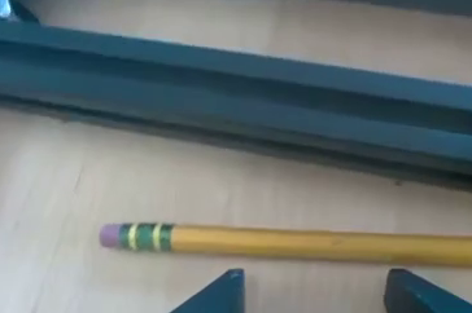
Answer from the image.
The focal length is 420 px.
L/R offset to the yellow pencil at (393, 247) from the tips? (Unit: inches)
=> right 0.7 inches
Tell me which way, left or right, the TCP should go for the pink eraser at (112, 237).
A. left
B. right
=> A. left
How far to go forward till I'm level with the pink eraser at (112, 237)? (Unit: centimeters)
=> 1.0 centimeters
